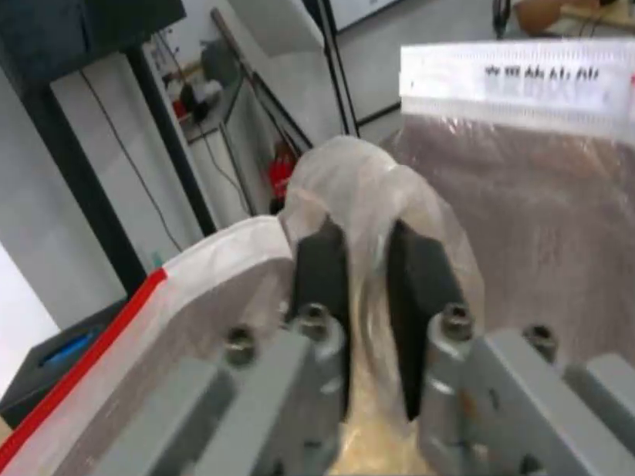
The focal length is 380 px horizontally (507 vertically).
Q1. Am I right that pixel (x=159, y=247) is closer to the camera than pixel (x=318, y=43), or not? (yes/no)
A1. Yes.

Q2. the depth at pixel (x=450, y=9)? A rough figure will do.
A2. About 2.7 meters.

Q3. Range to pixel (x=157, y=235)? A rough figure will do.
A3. About 1.2 meters.

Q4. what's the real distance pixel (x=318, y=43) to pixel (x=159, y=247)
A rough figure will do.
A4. About 0.9 meters.

